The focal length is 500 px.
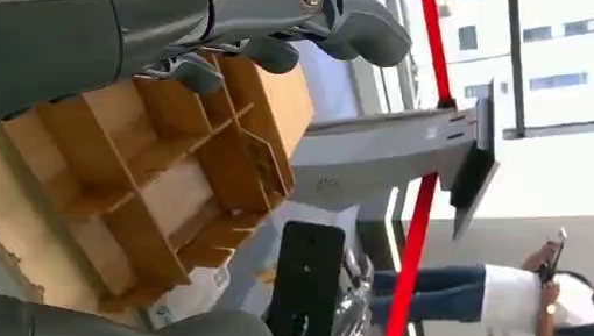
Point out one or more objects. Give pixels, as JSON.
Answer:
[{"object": "box", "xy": [150, 174]}]

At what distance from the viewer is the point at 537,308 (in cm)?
199.0

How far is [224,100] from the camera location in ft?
1.471

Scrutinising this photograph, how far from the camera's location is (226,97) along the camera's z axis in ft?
1.472

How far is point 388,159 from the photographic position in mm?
1320

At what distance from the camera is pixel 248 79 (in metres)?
0.466

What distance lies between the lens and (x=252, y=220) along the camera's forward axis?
0.468 meters
